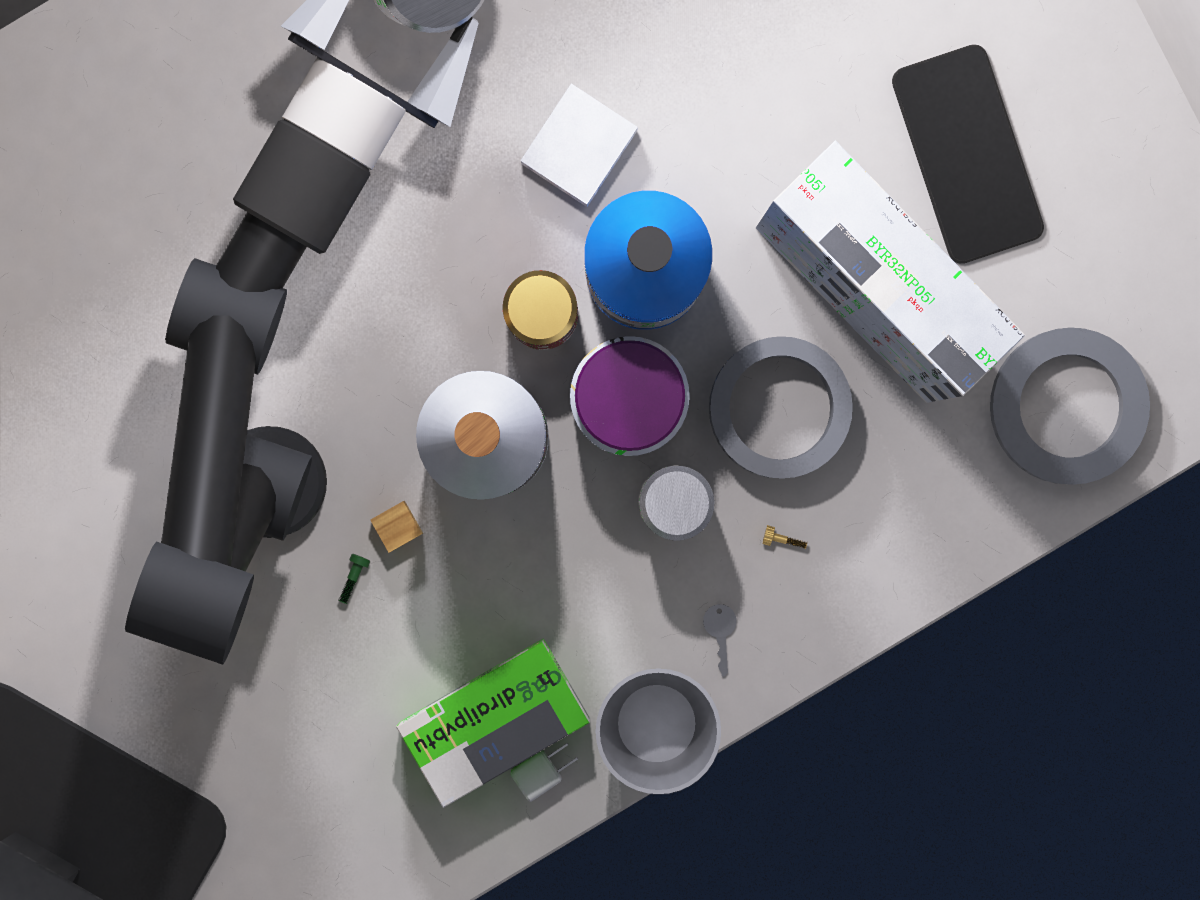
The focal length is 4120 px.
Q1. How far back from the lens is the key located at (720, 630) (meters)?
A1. 3.0 metres

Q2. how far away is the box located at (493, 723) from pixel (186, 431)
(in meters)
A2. 0.4 metres

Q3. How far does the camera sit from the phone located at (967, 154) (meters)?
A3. 3.0 metres

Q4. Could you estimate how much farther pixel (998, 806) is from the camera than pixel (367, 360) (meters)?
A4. 0.9 metres

